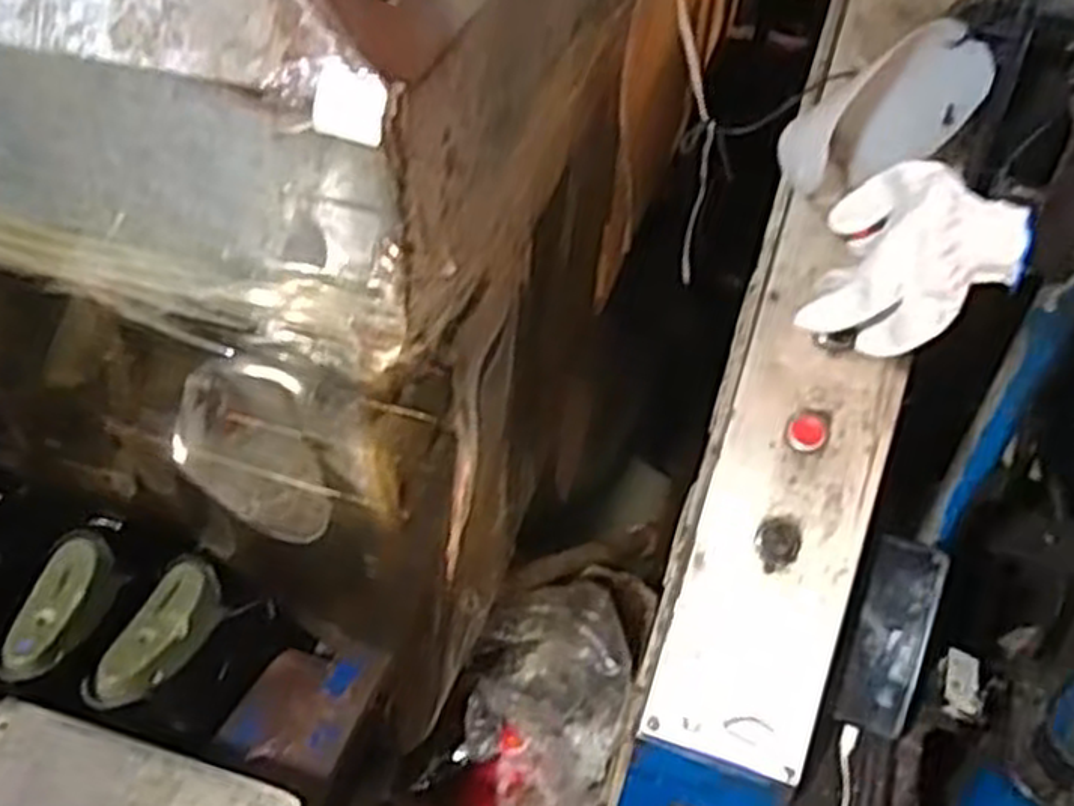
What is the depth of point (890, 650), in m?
0.857
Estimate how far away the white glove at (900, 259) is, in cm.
68.9
